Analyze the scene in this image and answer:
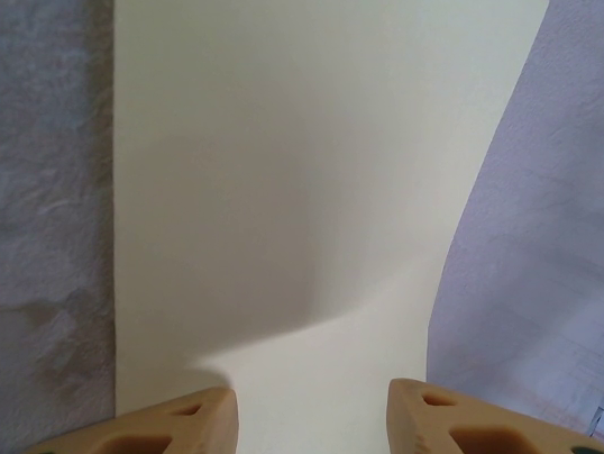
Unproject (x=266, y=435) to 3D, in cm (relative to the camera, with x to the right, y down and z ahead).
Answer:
(-0.9, 5.1, 10.5)

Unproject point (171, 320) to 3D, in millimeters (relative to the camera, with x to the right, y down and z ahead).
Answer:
(-23, 16, 75)

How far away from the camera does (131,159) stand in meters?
0.06

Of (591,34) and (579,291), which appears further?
(579,291)

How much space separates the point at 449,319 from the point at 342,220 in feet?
0.25

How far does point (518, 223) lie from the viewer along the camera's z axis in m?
0.16

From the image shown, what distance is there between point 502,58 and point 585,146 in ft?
0.30

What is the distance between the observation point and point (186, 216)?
0.232ft

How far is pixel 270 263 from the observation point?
86 millimetres

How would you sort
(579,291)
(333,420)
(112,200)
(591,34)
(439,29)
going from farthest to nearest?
(579,291)
(591,34)
(333,420)
(439,29)
(112,200)

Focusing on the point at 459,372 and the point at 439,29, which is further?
the point at 459,372

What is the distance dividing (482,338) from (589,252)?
11.4 cm

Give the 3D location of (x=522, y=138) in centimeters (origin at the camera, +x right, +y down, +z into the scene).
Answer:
(7.0, -2.8, 13.9)

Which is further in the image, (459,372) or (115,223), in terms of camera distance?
(459,372)

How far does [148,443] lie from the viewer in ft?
0.23

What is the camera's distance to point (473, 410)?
0.07 m

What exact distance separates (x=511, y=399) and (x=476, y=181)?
0.17 metres

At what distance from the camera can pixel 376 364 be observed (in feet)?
0.42

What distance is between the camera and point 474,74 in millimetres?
110

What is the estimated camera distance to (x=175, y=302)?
0.245ft

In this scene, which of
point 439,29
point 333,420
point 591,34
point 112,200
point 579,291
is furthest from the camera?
point 579,291

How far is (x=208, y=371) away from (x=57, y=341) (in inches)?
1.20

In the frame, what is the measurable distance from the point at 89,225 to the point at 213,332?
0.03m
